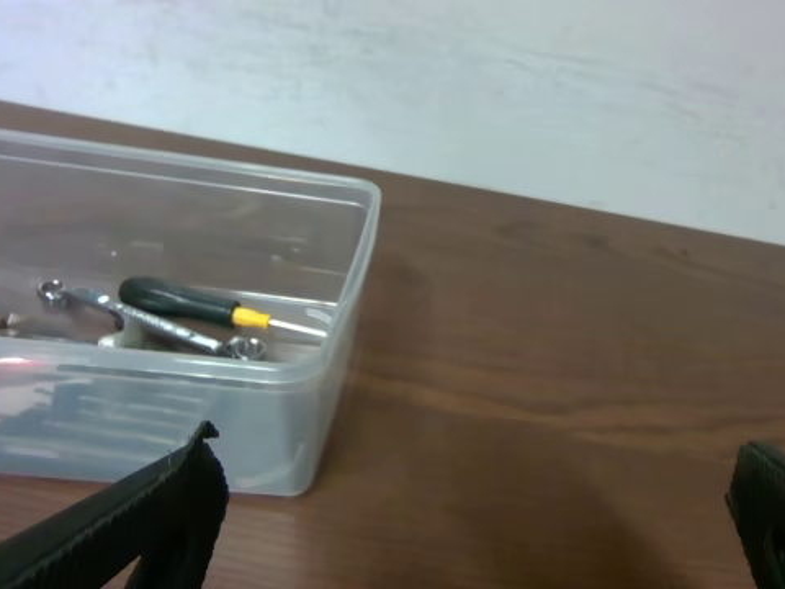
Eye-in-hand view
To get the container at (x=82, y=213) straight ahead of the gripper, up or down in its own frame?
Down
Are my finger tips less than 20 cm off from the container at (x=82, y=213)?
No
